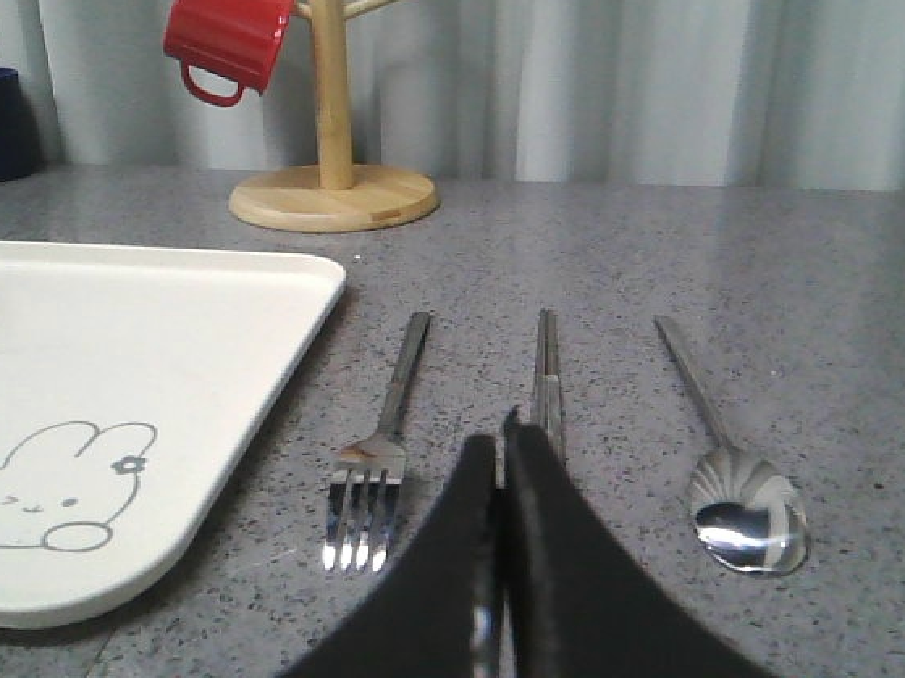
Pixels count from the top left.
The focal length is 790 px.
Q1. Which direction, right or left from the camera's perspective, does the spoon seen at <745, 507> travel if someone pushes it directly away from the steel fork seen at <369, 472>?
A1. right

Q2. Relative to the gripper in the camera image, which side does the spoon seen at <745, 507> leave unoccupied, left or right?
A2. left

